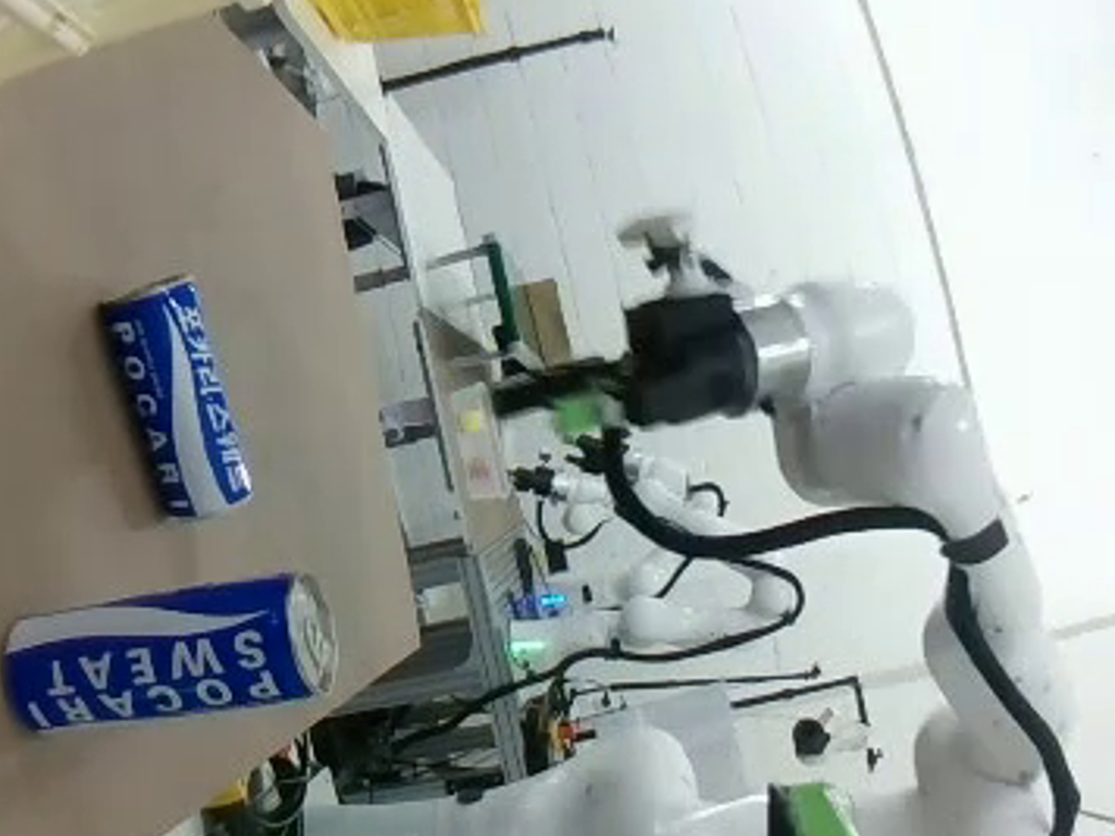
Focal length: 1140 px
Please work out how wide the can at x=223, y=646 is. Tell me briefly.
To fit around the can at x=223, y=646, the fingers should spread 4.9 cm.
Please report the distance between the lens and the can at x=223, y=646. Tell me briefly.
Relative to the camera, the can at x=223, y=646 sits at a depth of 43.0 cm.
